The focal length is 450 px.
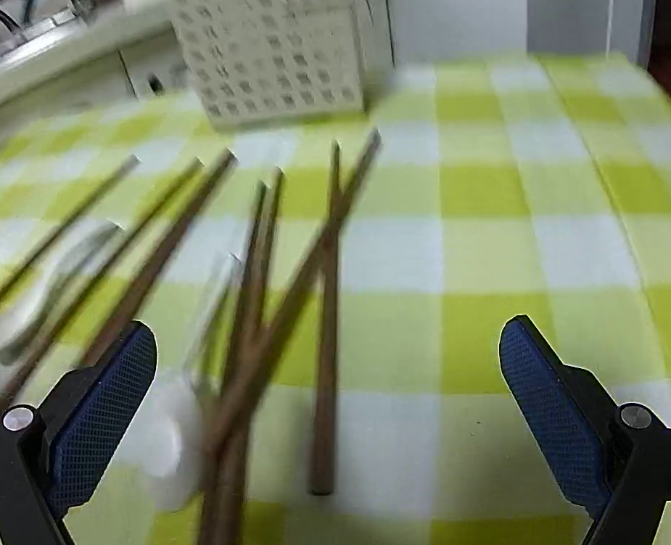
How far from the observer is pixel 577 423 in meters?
0.07

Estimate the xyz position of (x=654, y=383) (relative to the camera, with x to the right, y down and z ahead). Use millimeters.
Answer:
(146, 57, 165)

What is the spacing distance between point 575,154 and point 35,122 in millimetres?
677

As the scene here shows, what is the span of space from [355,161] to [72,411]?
0.894 ft

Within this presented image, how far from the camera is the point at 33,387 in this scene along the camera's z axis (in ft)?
0.70

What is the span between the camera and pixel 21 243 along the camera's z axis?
316mm

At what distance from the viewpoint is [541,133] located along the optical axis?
307mm

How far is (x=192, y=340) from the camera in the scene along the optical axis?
22.8 cm

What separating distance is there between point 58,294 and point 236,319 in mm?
142

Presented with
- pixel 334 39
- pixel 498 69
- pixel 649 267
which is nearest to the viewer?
pixel 649 267

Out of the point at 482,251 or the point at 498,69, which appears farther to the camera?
the point at 498,69

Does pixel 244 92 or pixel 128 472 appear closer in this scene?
pixel 128 472

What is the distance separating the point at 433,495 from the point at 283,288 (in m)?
0.14

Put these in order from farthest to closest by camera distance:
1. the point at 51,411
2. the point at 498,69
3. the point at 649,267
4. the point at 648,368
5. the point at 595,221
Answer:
the point at 498,69 → the point at 595,221 → the point at 649,267 → the point at 648,368 → the point at 51,411

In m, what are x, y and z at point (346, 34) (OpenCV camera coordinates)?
(0.009, -0.177, 0.300)

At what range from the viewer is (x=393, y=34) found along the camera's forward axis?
0.70 metres

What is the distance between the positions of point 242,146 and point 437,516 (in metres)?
0.31

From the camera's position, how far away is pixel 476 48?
53.7cm

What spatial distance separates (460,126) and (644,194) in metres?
0.15

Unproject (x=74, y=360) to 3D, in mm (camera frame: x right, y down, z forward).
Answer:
(-151, 57, 227)

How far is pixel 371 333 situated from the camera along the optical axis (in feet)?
0.71

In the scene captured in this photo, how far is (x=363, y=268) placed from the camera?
0.806 feet
